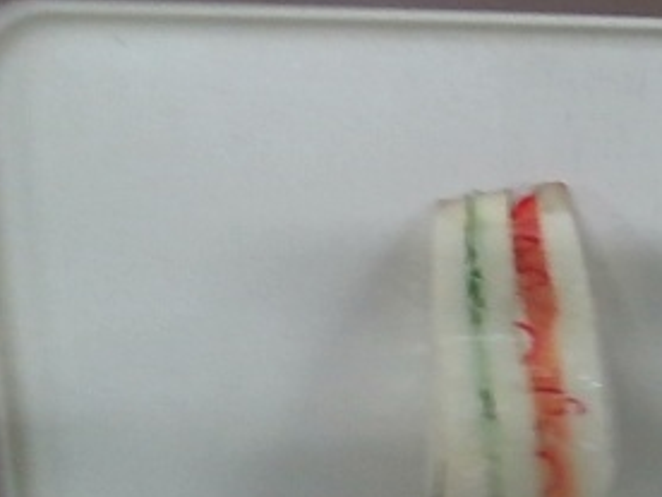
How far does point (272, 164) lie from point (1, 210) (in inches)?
3.84

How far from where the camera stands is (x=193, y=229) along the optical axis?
344mm

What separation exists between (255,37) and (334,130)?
40 millimetres

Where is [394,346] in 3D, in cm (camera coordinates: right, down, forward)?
(2.4, 3.6, 34.3)

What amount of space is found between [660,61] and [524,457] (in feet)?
0.472

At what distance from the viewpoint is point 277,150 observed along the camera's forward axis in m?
0.335

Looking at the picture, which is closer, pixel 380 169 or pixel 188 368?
pixel 380 169

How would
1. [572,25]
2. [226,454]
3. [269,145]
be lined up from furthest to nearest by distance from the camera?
1. [226,454]
2. [269,145]
3. [572,25]

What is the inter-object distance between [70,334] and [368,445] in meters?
0.117

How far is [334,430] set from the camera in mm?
352

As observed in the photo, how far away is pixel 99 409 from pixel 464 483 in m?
0.154

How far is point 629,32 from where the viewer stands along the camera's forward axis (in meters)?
0.313

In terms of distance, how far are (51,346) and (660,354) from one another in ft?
0.740

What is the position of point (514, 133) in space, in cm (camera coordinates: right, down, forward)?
(6.4, -4.0, 32.4)

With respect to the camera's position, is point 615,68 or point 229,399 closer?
point 615,68

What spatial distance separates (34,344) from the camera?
1.176 feet

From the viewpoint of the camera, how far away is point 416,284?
33.8 centimetres

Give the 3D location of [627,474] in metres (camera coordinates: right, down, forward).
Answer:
(0.114, 0.087, 0.341)

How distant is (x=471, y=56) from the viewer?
321 millimetres

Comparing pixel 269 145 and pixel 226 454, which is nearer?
pixel 269 145

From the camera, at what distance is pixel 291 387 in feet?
1.151

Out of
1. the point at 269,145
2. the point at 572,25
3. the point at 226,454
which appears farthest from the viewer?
the point at 226,454

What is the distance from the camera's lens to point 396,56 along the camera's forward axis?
0.324 m
